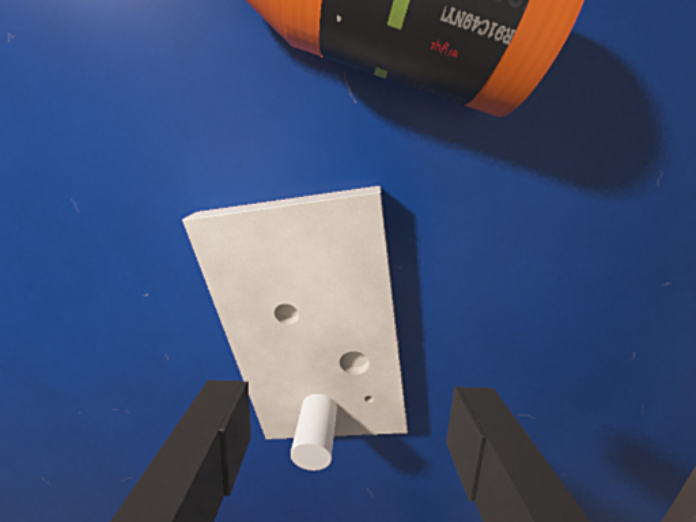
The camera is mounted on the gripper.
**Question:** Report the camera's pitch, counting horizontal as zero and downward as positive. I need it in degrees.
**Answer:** 65°

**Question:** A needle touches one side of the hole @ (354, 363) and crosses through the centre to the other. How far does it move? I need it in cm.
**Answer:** 1.9 cm

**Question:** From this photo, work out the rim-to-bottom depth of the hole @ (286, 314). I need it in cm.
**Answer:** 0.7 cm

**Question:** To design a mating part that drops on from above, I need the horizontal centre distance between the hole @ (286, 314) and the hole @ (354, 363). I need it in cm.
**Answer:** 5.3 cm

